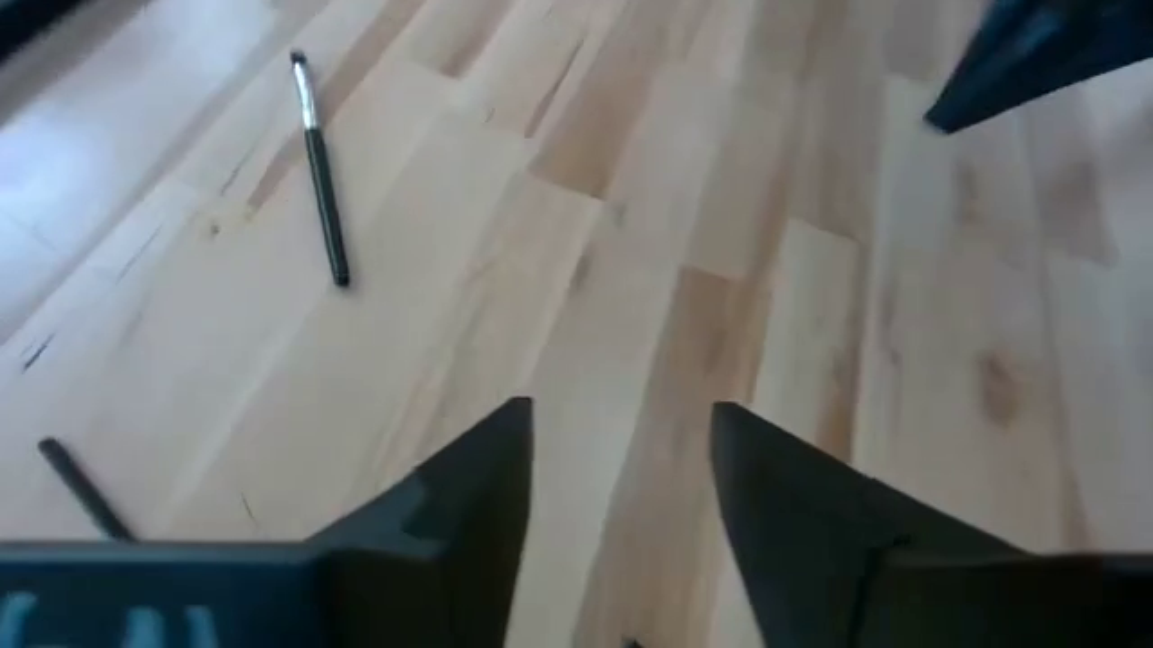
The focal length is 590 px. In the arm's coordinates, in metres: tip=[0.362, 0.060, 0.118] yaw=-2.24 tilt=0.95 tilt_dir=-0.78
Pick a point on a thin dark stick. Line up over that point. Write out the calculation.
Thin dark stick: at (54, 450)
Spot straight below the gripper: (565, 561)
Offset right in the image ≈ -0.170 m
Offset up in the image ≈ 0.028 m
Image right, in the arm's axes = (cos(yaw), sin(yaw)) = (cos(-2.24), sin(-2.24)) = (-0.620, -0.784)
Image up, in the arm's axes = (-sin(yaw), cos(yaw)) = (0.784, -0.620)
Move = offset right * image right + offset up * image up = -0.170 * (-0.620, -0.784) + 0.028 * (0.784, -0.620) = (0.127, 0.116) m
Target = tip + move = (0.362, 0.060) + (0.127, 0.116) = (0.489, 0.176) m
Length of the move = sqrt(0.127^2 + 0.116^2) = 0.172 m
Lined up before the move (within 0.02 m)? 0.172 >= 0.02, so no
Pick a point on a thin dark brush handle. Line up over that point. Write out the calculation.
Thin dark brush handle: at (314, 137)
Spot straight below the gripper: (565, 561)
Offset right in the image ≈ -0.120 m
Offset up in the image ≈ 0.176 m
Image right, in the arm's axes = (cos(yaw), sin(yaw)) = (cos(-2.24), sin(-2.24)) = (-0.620, -0.784)
Image up, in the arm's axes = (-sin(yaw), cos(yaw)) = (0.784, -0.620)
Move = offset right * image right + offset up * image up = -0.120 * (-0.620, -0.784) + 0.176 * (0.784, -0.620) = (0.212, -0.015) m
Target = tip + move = (0.362, 0.060) + (0.212, -0.015) = (0.574, 0.045) m
Length of the move = sqrt(0.212^2 + (-0.015)^2) = 0.213 m
Lined up before the move (within 0.02 m)? 0.213 >= 0.02, so no
